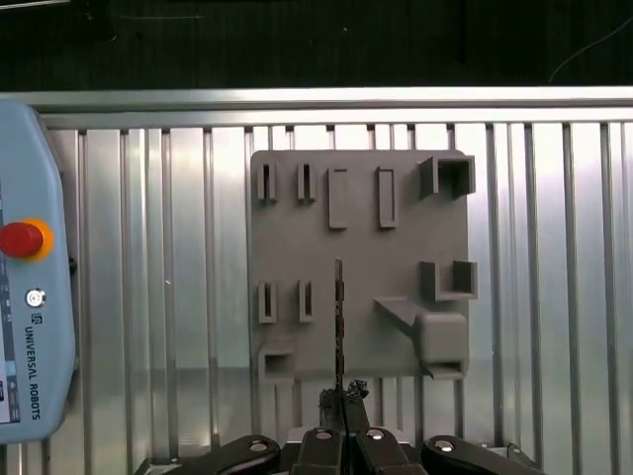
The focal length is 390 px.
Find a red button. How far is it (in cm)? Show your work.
Location: (21, 237)
Edges: (22, 223), (22, 257)
Span in pixels = 257 − 223 = 34 px
Actual span ≈ 2.8 cm
Distance = focal length × actual span / span in pixels = 390 × 2.8 / 34 = 32.1 cm
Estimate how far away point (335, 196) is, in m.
0.363
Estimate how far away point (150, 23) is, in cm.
113.4
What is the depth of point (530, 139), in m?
0.390
